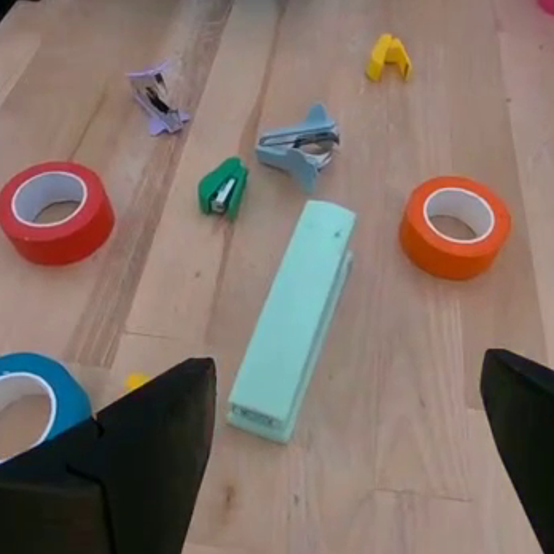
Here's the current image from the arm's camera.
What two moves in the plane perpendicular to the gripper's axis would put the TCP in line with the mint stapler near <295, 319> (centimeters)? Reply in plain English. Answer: Aligning the claw with the mint stapler near <295, 319> in the gripper frame takes 1.2 centimeters left and 4.4 centimeters down.
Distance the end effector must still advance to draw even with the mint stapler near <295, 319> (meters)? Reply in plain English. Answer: The approach-axis offset between the TCP and the mint stapler near <295, 319> is 0.122 meters.
